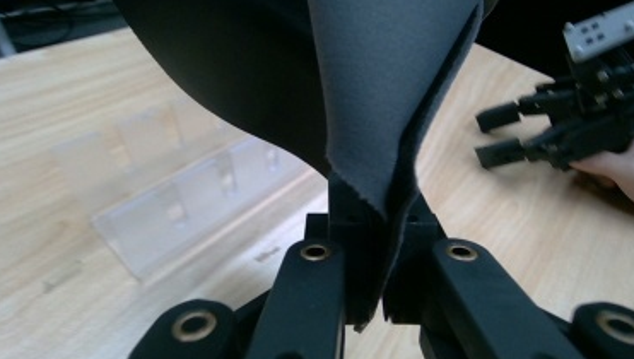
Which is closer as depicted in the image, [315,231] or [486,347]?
[486,347]

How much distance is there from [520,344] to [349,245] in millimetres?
40

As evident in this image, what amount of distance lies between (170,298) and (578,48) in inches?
16.15

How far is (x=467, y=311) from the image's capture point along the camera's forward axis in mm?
60

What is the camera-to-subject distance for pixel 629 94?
1.049 ft

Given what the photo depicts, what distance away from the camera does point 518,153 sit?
394 mm

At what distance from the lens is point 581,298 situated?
0.32 meters

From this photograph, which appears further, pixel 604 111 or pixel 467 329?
pixel 604 111

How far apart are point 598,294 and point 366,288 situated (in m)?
0.34

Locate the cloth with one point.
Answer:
[378,70]

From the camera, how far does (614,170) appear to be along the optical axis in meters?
0.35

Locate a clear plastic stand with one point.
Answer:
(180,205)

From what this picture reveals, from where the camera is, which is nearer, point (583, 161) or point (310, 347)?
point (310, 347)

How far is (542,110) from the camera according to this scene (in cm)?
39.3

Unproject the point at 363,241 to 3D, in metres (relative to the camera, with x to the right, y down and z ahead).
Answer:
(0.011, 0.014, 0.085)

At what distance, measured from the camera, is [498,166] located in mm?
435

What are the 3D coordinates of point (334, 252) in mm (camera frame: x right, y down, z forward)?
(4, 15, 78)

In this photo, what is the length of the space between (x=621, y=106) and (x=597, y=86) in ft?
0.09

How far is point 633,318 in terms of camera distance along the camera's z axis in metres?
0.06
